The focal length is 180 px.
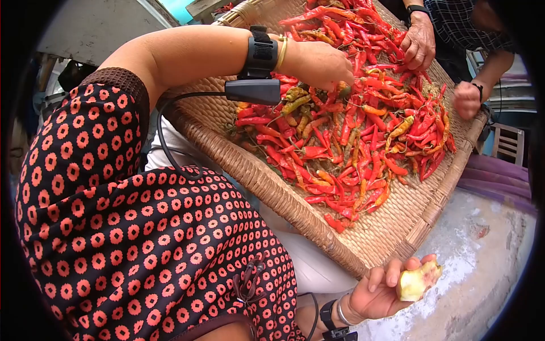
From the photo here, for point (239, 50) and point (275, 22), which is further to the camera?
point (275, 22)

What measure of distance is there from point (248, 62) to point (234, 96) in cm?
4.8

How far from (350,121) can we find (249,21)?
27.0 cm

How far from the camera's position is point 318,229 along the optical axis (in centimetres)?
24.4

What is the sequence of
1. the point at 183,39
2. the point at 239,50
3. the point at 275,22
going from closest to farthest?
the point at 183,39, the point at 239,50, the point at 275,22

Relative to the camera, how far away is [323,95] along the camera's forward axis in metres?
0.32

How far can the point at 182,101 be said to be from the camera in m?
0.24

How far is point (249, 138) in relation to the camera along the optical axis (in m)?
0.32

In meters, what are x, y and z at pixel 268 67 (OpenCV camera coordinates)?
(-0.010, -0.123, 0.195)

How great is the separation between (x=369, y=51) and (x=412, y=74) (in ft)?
0.48

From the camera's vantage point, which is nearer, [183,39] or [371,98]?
[183,39]

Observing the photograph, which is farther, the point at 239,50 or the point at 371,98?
the point at 371,98

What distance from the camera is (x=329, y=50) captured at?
8.13 inches

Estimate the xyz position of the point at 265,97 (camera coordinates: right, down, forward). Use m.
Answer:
(-0.013, -0.085, 0.206)

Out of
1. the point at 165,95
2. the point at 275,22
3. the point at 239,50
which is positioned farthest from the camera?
the point at 275,22

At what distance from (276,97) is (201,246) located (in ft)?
0.61

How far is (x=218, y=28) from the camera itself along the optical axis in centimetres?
14.4

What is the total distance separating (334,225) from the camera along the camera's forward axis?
33.9 centimetres

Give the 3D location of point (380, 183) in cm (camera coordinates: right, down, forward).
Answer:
(22.9, 4.0, 33.5)

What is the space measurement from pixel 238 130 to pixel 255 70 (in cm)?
13.2

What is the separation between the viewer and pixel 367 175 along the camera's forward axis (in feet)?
1.11

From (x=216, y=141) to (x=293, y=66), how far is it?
0.14 m

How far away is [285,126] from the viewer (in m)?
0.30
